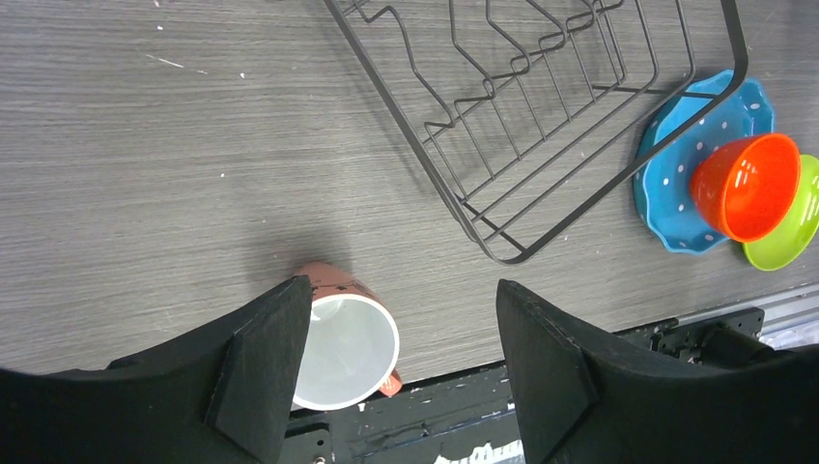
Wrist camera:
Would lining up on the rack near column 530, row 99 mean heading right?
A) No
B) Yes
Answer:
B)
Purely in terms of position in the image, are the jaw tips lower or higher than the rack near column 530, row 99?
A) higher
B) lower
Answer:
B)
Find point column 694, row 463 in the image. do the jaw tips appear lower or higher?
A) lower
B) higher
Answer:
B)
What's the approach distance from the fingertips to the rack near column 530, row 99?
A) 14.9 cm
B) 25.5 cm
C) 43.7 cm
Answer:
B)
